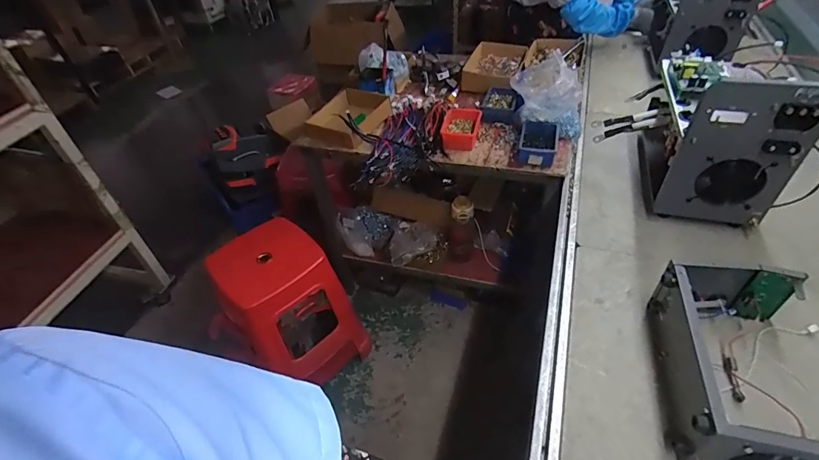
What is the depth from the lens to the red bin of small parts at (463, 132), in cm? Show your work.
Opposite edges: (460, 108), (460, 151)
True size across the view ≈ 12.2 cm
Size in pixels = 151 − 108 = 43 px
Focal length ≈ 420 px
Depth = focal length × true size ÷ size in pixels = 420 × 12.2 ÷ 43 = 119.2 cm
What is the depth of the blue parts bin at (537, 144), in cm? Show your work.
Opposite edges: (541, 121), (533, 166)
True size across the view ≈ 12.2 cm
Size in pixels = √((541 − 533)² + (166 − 121)²) = 46 px
Depth = focal length × true size ÷ size in pixels = 420 × 12.2 ÷ 46 = 111.4 cm
